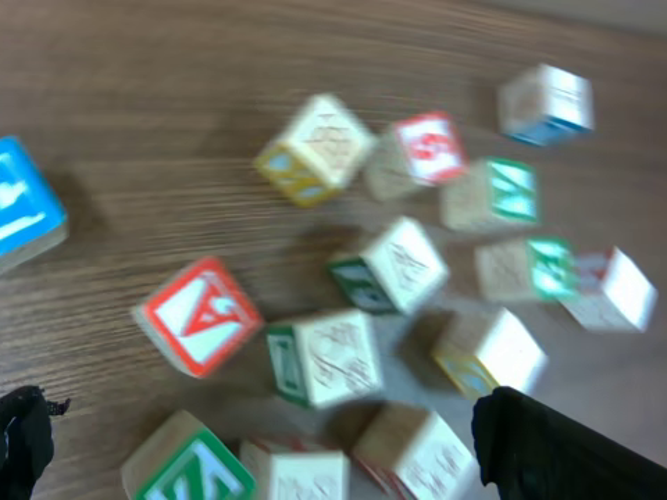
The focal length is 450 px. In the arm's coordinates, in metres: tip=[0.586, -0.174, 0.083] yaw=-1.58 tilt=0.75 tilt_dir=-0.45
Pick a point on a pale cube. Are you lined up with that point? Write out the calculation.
Pale cube: pixel (610, 306)
Spot straight below the gripper: (184, 381)
Gap right in the image ~ 0.219 m
Gap up in the image ~ 0.036 m
Image right, in the arm's axes = (cos(yaw), sin(yaw)) = (cos(-1.58), sin(-1.58)) = (-0.009, -1.000)
Image up, in the arm's axes = (-sin(yaw), cos(yaw)) = (1.000, -0.009)
Move = gap right * image right + gap up * image up = 0.219 * (-0.009, -1.000) + 0.036 * (1.000, -0.009) = (0.034, -0.219) m
New position = tip + move = (0.586, -0.174) + (0.034, -0.219) = (0.620, -0.393) m
Length of the move = sqrt(0.034**2 + (-0.219)**2) = 0.222 m
Lined up (within 0.02 m)? 0.222 >= 0.02, so no
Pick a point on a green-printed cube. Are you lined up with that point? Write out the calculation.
Green-printed cube: pixel (524, 265)
Spot straight below the gripper: (184, 381)
Gap right in the image ~ 0.158 m
Gap up in the image ~ 0.053 m
Image right, in the arm's axes = (cos(yaw), sin(yaw)) = (cos(-1.58), sin(-1.58)) = (-0.009, -1.000)
Image up, in the arm's axes = (-sin(yaw), cos(yaw)) = (1.000, -0.009)
Move = gap right * image right + gap up * image up = 0.158 * (-0.009, -1.000) + 0.053 * (1.000, -0.009) = (0.052, -0.158) m
New position = tip + move = (0.586, -0.174) + (0.052, -0.158) = (0.638, -0.332) m
Length of the move = sqrt(0.052**2 + (-0.158)**2) = 0.166 m
Lined up (within 0.02 m)? 0.166 >= 0.02, so no
